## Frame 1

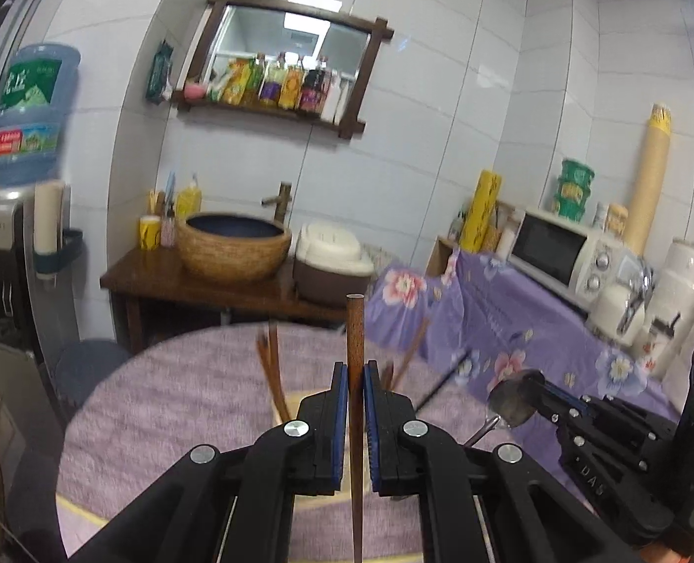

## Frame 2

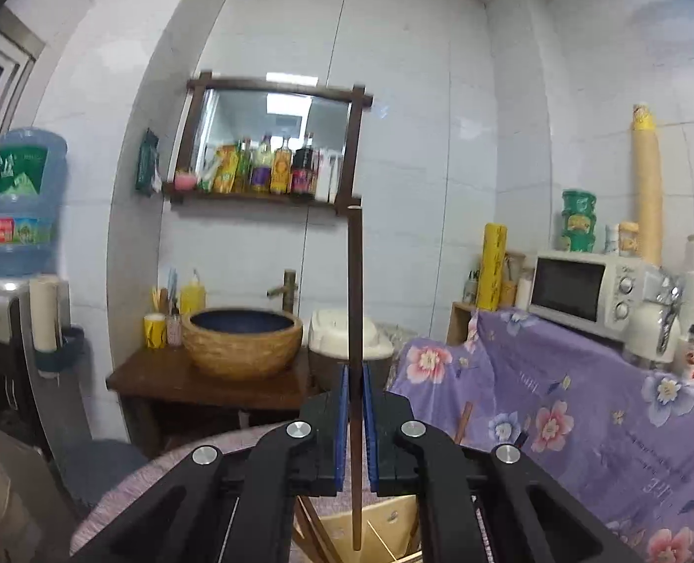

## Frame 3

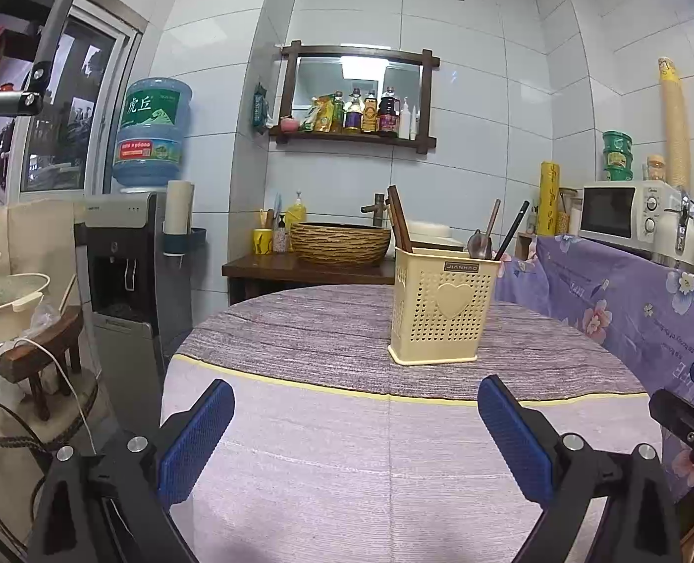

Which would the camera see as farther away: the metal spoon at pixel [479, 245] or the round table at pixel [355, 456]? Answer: The metal spoon.
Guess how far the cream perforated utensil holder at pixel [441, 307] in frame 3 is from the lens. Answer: Estimated at 15.4 in.
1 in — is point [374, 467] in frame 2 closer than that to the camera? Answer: no
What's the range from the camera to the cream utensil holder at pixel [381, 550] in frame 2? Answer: The camera is 7.8 in from the cream utensil holder at pixel [381, 550] in frame 2.
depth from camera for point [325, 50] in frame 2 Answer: Close to 42.9 in.
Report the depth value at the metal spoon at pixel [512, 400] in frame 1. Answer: About 7.3 in.
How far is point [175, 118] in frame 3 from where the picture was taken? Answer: Looks like 31.7 in.
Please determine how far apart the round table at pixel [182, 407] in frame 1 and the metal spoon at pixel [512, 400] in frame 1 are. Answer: I'd say 18.1 in.
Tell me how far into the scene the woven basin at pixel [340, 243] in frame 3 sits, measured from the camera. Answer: It's 39.8 in away.
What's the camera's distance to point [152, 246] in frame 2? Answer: About 38.5 in from the camera.
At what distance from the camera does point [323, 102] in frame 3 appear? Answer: Roughly 48.4 in.
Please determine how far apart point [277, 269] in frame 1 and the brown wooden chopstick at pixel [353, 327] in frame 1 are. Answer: My estimate is 37.3 in.
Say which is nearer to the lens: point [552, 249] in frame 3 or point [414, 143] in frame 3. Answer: Point [552, 249] in frame 3.
